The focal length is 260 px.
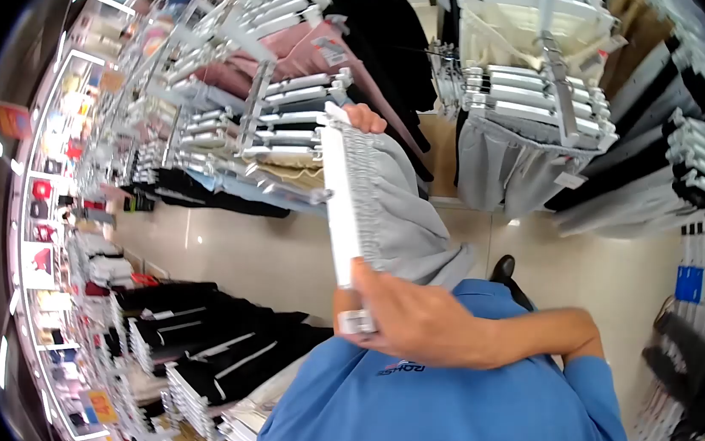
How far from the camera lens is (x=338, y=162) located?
1.004 ft

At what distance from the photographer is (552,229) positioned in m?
1.097

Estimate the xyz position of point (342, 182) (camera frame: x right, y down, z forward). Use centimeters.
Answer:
(-1.1, -4.3, 29.8)

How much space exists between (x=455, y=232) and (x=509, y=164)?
0.855m

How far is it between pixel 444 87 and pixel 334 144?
613mm

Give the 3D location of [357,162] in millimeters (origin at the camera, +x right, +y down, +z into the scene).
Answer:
(7, -74, 328)

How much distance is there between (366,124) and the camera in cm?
35.6

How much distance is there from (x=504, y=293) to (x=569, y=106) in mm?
386

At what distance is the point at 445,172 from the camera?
133.2cm

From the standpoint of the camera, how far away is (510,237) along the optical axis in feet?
4.385

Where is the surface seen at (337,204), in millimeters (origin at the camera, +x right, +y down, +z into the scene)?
(-16, -17, 278)

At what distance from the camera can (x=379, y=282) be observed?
23.0 centimetres

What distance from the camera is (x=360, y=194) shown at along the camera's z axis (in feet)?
1.047

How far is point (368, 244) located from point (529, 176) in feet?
1.688

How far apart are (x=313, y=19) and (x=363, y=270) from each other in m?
0.480

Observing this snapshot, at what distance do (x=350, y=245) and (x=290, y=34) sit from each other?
1.633 ft

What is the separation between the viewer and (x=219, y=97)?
2.150ft

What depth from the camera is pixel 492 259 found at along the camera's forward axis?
1349 millimetres
